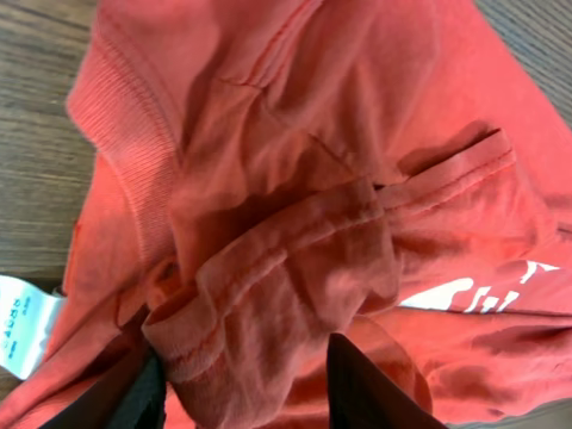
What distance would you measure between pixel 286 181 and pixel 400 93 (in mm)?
50

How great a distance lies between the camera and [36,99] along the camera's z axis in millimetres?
90

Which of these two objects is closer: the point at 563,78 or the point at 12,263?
the point at 12,263

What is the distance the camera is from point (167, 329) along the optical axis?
3.68 inches

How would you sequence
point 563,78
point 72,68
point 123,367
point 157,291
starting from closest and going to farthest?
1. point 123,367
2. point 72,68
3. point 157,291
4. point 563,78

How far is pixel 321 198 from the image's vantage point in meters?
0.12

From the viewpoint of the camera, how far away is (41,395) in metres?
0.11

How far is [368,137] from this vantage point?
0.14 metres

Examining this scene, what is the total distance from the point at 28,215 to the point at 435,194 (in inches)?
5.57

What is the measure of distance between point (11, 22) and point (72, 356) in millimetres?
92

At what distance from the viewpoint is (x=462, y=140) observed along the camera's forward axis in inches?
6.55

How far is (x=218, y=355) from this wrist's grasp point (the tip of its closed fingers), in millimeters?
8

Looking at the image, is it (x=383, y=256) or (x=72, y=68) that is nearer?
(x=72, y=68)

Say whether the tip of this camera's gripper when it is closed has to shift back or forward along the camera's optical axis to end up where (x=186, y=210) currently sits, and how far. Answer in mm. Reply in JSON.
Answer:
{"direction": "forward", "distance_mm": 20}

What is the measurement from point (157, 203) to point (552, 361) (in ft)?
1.19

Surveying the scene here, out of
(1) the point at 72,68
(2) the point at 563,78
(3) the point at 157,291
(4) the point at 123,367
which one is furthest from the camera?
(2) the point at 563,78

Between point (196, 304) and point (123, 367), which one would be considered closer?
point (123, 367)

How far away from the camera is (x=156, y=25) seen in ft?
0.31

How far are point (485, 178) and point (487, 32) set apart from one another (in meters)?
0.06

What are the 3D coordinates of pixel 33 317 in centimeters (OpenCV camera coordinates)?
(-7.8, 3.2, 11.2)

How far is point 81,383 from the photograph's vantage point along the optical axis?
11.3cm

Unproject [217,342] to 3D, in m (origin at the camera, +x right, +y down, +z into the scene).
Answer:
(-0.018, 0.033, 0.097)

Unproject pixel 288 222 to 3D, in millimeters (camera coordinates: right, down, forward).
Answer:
(1, 2, 119)

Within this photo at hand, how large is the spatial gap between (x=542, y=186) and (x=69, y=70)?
8.79 inches

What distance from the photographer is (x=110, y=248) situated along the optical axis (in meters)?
0.11

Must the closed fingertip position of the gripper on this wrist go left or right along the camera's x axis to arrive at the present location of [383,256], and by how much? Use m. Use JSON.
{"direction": "right", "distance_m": 0.040}

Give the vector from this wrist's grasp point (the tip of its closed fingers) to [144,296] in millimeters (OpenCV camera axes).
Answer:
(-33, -9, 20)
